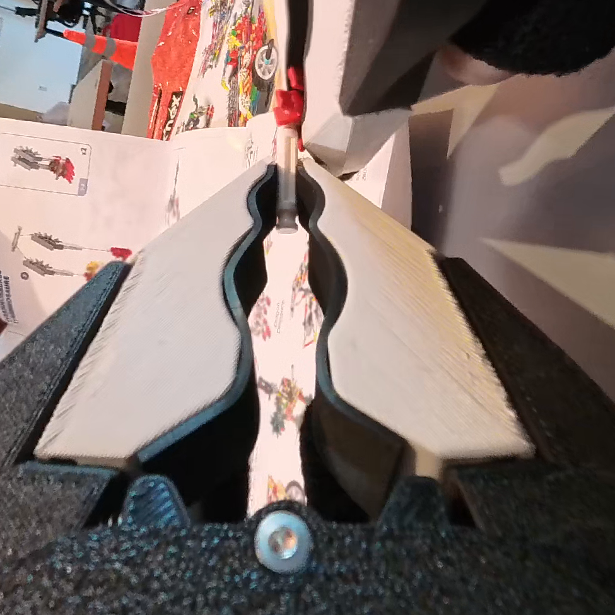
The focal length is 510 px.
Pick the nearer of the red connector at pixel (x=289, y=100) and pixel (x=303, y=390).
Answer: the red connector at pixel (x=289, y=100)
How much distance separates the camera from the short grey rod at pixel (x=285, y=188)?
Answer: 12.5 centimeters
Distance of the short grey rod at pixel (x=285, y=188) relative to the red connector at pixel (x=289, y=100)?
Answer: 2.3 centimeters
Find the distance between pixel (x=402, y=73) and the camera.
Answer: 7.2 centimeters
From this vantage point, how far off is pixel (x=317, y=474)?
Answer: 18.6 centimeters
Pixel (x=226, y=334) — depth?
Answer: 8.1 centimeters
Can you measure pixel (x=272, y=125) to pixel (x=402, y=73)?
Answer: 16.8 centimeters
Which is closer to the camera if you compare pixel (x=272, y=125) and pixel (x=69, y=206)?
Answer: pixel (x=272, y=125)
